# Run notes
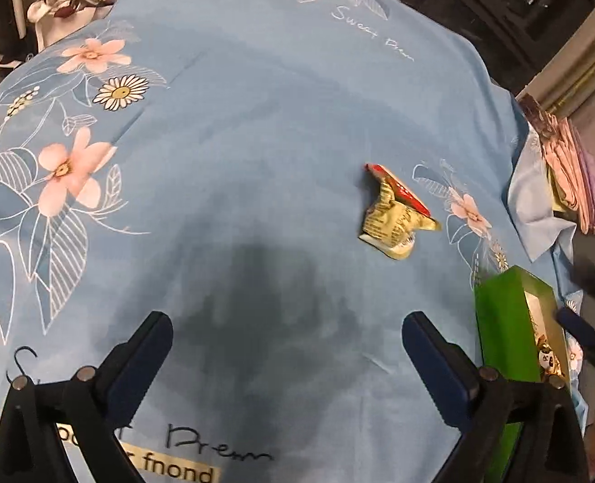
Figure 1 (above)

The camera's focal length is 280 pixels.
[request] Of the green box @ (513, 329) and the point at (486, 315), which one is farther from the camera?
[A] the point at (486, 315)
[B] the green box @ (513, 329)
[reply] [A] the point at (486, 315)
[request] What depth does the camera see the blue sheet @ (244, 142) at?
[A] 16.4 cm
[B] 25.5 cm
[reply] [B] 25.5 cm
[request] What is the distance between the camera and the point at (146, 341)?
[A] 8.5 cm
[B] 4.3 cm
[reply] [A] 8.5 cm
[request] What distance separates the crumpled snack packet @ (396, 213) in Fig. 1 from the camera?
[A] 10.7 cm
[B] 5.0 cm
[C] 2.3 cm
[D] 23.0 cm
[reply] [D] 23.0 cm
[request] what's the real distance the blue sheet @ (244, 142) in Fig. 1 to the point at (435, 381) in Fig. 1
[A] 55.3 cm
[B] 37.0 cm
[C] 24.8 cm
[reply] [C] 24.8 cm
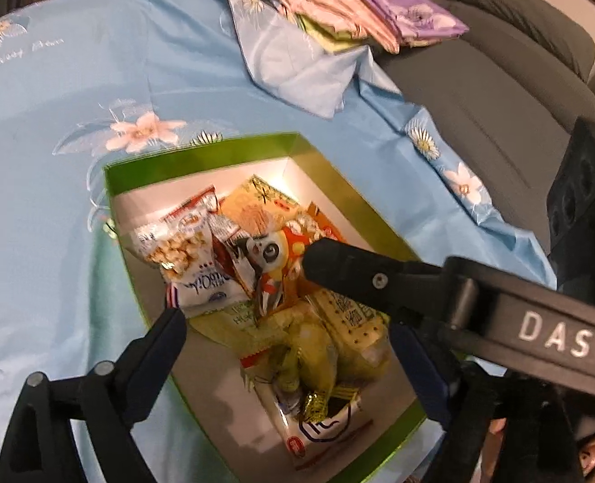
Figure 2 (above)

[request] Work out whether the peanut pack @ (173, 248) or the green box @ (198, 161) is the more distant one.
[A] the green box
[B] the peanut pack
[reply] [A] the green box
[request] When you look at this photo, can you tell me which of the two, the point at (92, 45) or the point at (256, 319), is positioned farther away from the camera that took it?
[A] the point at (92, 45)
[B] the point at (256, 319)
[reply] [A] the point at (92, 45)
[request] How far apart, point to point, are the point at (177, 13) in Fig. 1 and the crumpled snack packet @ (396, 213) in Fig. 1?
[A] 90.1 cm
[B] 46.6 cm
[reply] [B] 46.6 cm
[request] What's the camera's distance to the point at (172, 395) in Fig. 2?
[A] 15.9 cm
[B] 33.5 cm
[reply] [A] 15.9 cm
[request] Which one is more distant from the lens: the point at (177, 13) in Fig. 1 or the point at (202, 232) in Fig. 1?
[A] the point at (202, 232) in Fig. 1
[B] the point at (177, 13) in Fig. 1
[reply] [B] the point at (177, 13) in Fig. 1
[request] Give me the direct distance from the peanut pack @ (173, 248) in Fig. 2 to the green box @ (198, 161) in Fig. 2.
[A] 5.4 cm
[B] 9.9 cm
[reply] [B] 9.9 cm
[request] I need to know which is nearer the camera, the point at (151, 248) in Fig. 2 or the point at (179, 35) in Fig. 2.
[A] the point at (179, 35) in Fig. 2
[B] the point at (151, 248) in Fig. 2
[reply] [B] the point at (151, 248) in Fig. 2
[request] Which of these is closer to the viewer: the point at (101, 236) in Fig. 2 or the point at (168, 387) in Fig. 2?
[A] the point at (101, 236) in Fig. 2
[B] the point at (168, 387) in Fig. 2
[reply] [B] the point at (168, 387) in Fig. 2
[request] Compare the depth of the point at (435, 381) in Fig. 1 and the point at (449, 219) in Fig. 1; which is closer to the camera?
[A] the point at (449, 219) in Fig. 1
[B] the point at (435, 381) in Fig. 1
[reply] [B] the point at (435, 381) in Fig. 1
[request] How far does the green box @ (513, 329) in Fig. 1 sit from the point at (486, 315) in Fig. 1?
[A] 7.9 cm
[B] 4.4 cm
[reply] [B] 4.4 cm
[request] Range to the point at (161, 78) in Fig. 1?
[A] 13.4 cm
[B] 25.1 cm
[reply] [B] 25.1 cm
